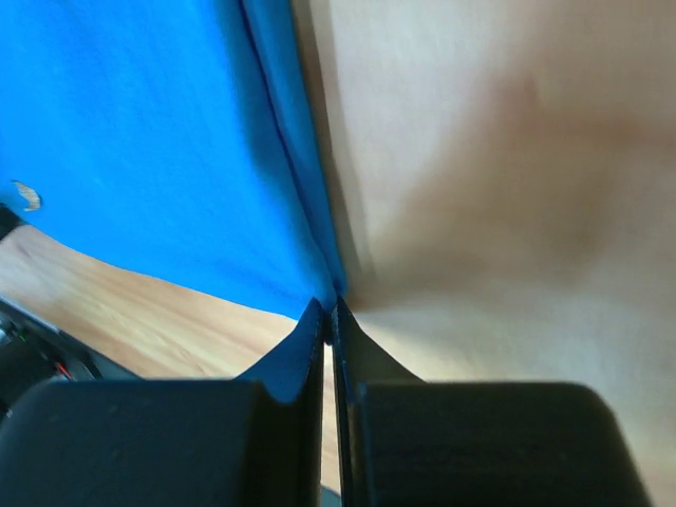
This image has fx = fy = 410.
The range offset of the point at (x=39, y=302) beyond the point at (x=287, y=282) is 25.4 centimetres.
The camera sees the fabric seen at (x=137, y=137) at a depth of 13.8 centimetres.
The camera sees the point at (x=66, y=207) at a depth of 20.1 centimetres.
Seen from the camera, the point at (x=477, y=269) lies at a depth of 11.0 centimetres.
Relative to the camera, the point at (x=27, y=123) sits at a depth of 16.7 centimetres.
From the point at (x=39, y=302) to the fabric seen at (x=137, y=137) it is 35.4 centimetres.
The point at (x=526, y=111) is at a depth of 8.2 centimetres.
